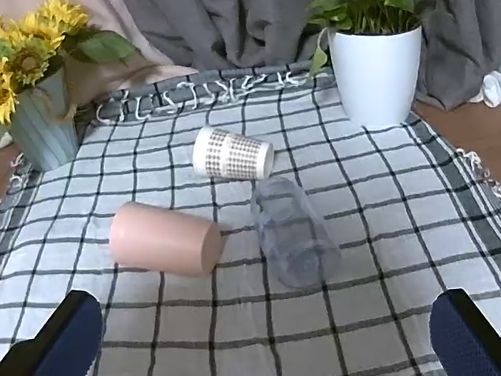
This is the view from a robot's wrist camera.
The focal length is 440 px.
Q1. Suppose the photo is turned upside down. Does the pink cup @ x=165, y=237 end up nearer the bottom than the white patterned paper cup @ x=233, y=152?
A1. no

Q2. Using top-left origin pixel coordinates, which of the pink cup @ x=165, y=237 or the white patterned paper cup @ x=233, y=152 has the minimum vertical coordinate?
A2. the white patterned paper cup

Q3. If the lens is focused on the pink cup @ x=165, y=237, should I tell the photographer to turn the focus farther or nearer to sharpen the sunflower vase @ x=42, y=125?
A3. farther

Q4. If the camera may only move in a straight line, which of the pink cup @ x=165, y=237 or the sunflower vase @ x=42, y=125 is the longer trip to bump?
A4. the sunflower vase

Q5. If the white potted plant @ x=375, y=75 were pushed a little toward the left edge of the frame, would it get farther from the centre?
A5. no

